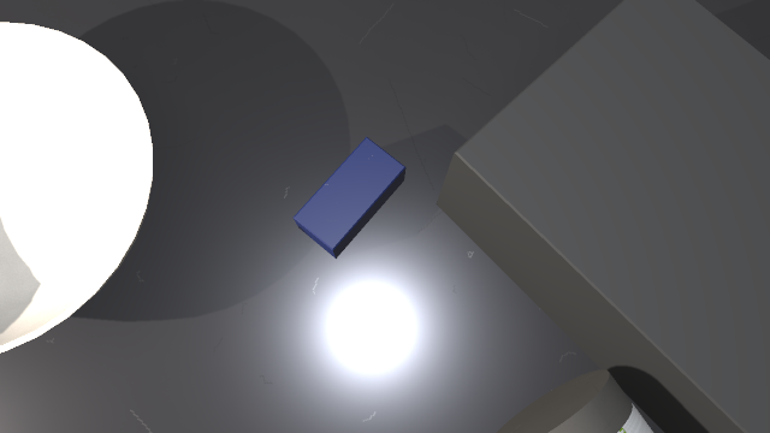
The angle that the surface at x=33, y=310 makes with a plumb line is 46°.
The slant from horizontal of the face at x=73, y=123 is 34°.
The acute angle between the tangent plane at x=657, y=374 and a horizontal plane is 90°.
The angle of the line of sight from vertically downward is 15°.
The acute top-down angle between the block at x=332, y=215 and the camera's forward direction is 37°.
